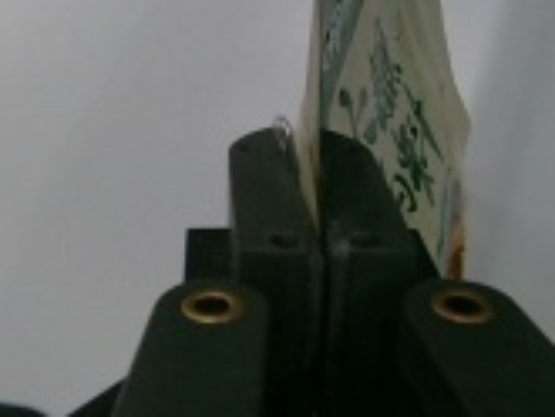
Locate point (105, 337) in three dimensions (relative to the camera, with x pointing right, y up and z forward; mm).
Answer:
(-60, -44, 252)

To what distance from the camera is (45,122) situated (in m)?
0.297

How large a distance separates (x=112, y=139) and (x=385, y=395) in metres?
0.225

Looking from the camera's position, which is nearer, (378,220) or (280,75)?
(378,220)

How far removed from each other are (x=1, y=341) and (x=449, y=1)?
0.738 ft

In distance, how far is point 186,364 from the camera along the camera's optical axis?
0.221 feet

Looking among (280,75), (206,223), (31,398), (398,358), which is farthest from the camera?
(280,75)

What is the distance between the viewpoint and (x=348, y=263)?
0.273 ft

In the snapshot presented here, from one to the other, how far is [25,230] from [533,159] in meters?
0.191

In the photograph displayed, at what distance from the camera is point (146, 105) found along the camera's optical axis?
297 millimetres

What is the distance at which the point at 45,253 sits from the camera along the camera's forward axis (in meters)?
0.269

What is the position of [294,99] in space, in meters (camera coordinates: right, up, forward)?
(0.006, 0.044, 0.294)

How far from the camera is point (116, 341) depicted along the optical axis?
0.825 feet

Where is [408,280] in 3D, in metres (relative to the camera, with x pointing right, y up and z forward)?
(0.014, -0.008, 0.085)

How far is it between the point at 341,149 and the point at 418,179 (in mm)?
66

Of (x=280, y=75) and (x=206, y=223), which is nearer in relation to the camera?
(x=206, y=223)

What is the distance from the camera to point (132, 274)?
0.262 m

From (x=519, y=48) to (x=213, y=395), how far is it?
26.8cm

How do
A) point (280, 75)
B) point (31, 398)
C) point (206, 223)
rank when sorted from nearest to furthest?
point (31, 398) < point (206, 223) < point (280, 75)

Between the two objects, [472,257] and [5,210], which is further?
[5,210]

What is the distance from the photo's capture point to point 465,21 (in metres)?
0.306

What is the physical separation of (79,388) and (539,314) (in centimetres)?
15.3

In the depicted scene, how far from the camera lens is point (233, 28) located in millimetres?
313
